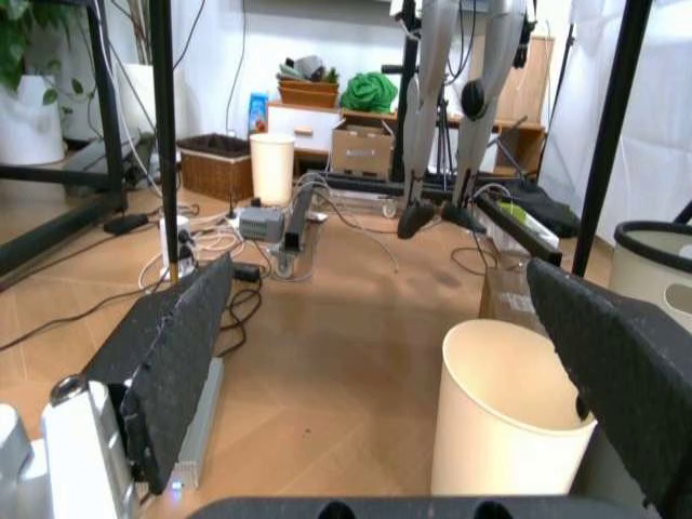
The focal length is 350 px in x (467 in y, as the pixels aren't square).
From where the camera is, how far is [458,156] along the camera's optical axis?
1.268m

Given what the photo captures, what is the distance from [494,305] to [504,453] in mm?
390

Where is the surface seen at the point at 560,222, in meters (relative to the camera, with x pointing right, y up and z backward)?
(1.149, 0.168, -1.826)

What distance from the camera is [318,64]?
7.181 feet

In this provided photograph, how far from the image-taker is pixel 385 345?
101.9 centimetres

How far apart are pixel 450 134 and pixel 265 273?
4.983ft

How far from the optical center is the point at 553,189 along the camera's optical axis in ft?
7.175

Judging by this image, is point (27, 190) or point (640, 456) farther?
point (27, 190)

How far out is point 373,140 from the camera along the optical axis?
2.047 meters

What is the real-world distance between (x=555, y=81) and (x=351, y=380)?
210.8cm

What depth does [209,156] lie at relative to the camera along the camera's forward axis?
1896mm

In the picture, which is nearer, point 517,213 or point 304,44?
point 517,213

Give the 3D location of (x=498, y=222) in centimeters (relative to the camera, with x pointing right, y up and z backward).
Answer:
(73.6, 15.0, -163.7)

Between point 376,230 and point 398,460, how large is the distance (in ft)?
3.758

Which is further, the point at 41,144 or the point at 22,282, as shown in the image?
the point at 41,144

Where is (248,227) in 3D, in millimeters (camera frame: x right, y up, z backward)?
(-409, 121, -1525)

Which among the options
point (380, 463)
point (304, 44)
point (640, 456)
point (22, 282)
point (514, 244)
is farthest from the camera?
point (304, 44)

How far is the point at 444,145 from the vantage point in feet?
7.268

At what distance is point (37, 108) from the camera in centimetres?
209.9

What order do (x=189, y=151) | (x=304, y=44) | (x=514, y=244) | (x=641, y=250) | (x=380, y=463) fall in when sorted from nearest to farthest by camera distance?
(x=641, y=250)
(x=380, y=463)
(x=514, y=244)
(x=189, y=151)
(x=304, y=44)

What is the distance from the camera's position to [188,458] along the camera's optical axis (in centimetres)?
63.1

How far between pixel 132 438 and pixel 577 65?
250.6 centimetres

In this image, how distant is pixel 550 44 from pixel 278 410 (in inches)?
89.98
